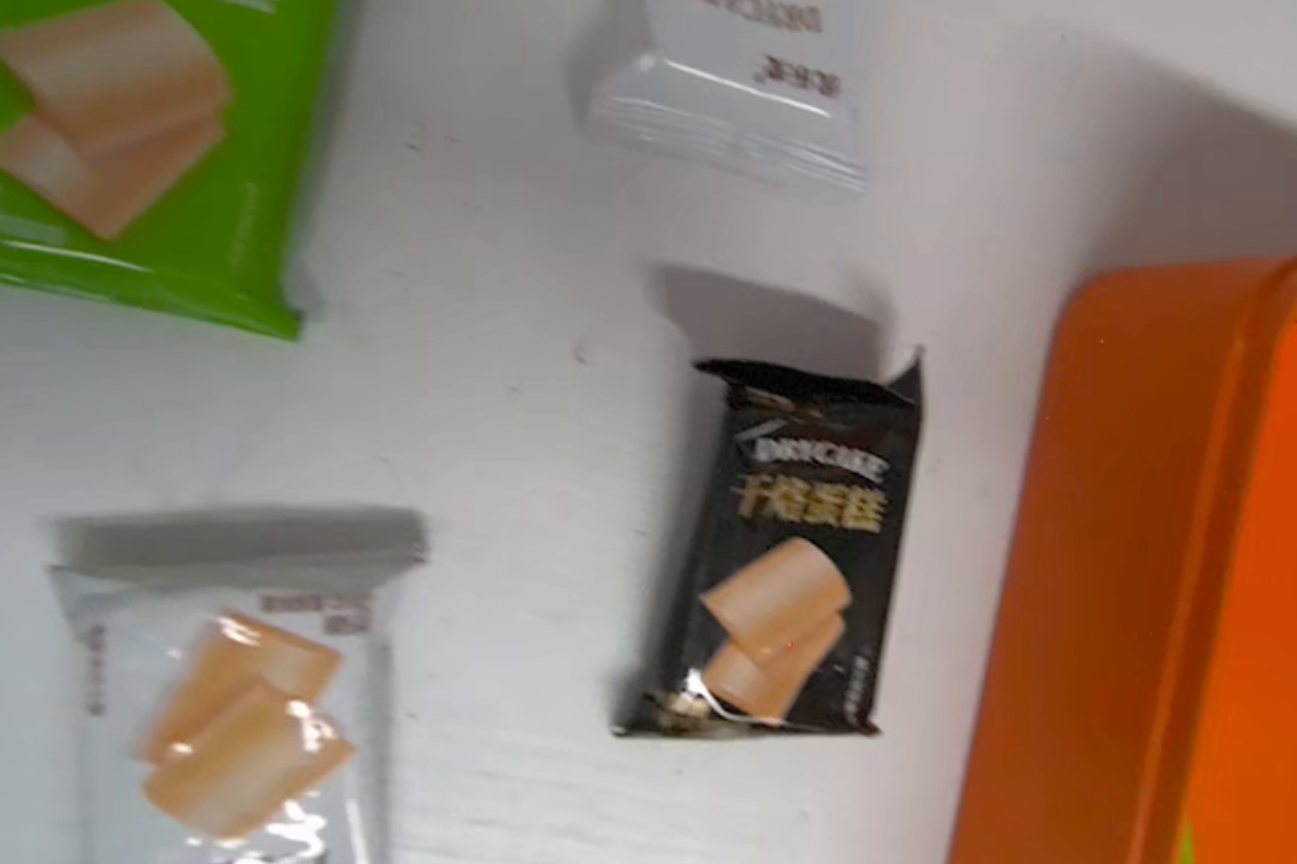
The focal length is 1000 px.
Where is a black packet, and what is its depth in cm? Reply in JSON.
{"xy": [771, 649], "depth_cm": 18.5}
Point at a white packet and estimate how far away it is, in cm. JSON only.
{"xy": [741, 88], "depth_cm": 18.0}
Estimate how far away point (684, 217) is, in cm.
19.1
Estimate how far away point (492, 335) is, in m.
0.179
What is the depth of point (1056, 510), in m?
0.210
